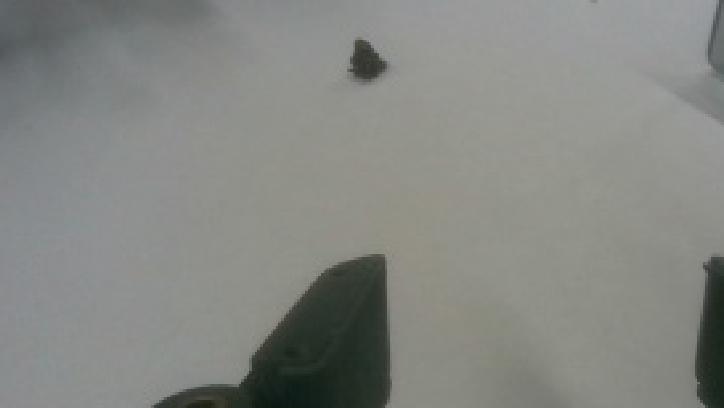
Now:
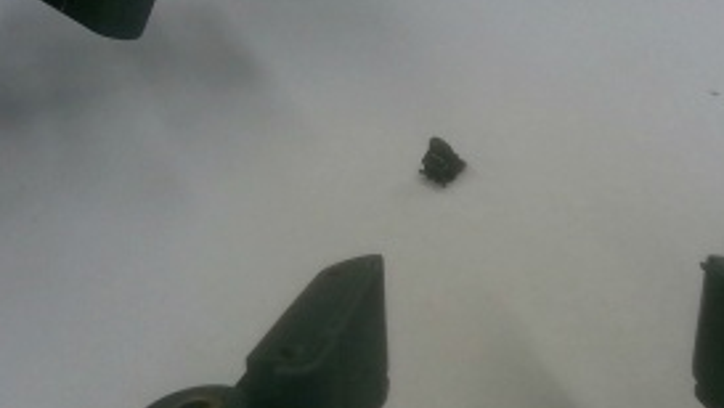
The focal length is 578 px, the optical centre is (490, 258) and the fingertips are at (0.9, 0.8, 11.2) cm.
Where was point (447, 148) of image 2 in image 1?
[370, 49]
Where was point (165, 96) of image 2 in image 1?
[129, 31]
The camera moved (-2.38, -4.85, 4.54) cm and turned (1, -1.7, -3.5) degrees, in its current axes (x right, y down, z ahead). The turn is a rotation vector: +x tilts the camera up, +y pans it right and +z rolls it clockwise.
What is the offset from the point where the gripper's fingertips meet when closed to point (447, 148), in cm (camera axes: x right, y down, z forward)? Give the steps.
Same point in image 1: (370, 49)
Lens distortion: small
With the camera's turn undone = (370, 49) rotated by (-1, 1.7, 3.5) degrees = (401, 55)
Disparity in y = 55 - 148 = -93 px
Pixels from centre = 55 - 258 = -203 px
Depth = (focal length · move down - pixels from centre · move ahead) / disparity = (578 · (-4.85) - (-203) · 4.54) / (-93) = (-2803.3 - (-921.62)) / (-93) = -1881.68 / (-93) = 20.2 cm
Right of the camera = (x - centre x) · depth / focal length = (447 - 490) · 20.2 / 578 = -1.5 cm
Down from the camera = (y - centre y) · depth / focal length = (148 - 258) · 20.2 / 578 = -3.8 cm
Offset = (right, down, depth) - fingertips = (-1.5, -3.8, 20.2) - (0.9, 0.8, 11.2) = (-2.4, -4.6, 9.0) cm
If I closed now, would that point be between the fingertips? no
